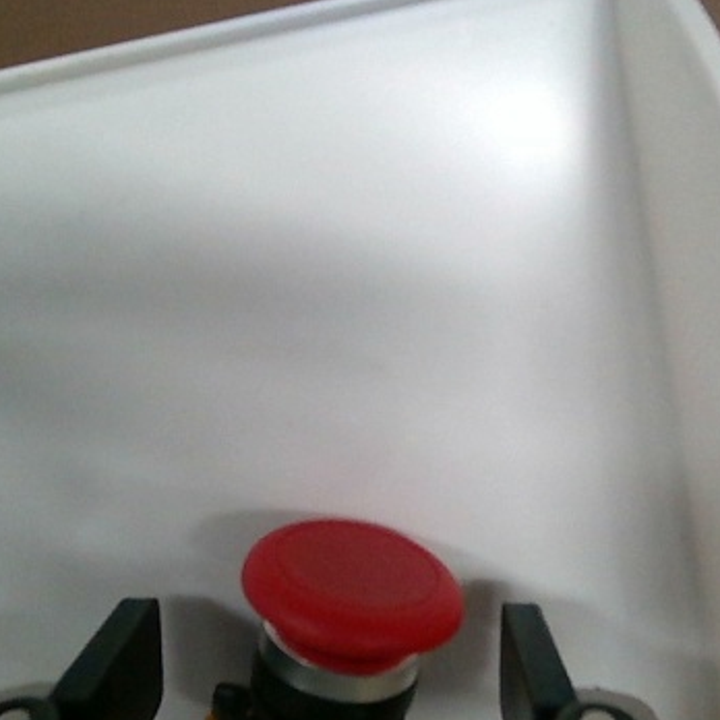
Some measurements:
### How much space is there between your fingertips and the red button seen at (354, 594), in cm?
That's about 3.3 cm.

